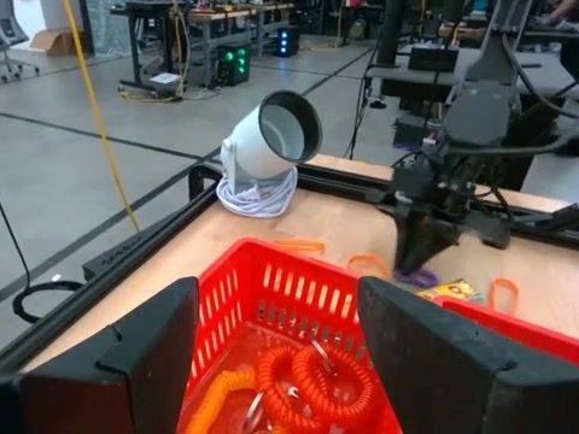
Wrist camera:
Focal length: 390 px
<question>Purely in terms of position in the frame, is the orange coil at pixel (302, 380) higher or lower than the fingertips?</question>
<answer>The orange coil at pixel (302, 380) is lower in the frame.</answer>
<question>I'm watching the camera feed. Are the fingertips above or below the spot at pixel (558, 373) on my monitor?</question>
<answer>In the picture, the fingertips are above the spot at pixel (558, 373).</answer>
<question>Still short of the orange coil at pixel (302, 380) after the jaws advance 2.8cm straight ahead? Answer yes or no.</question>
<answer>yes</answer>
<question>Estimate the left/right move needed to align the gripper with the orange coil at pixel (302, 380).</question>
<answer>That's 19mm to the right.</answer>
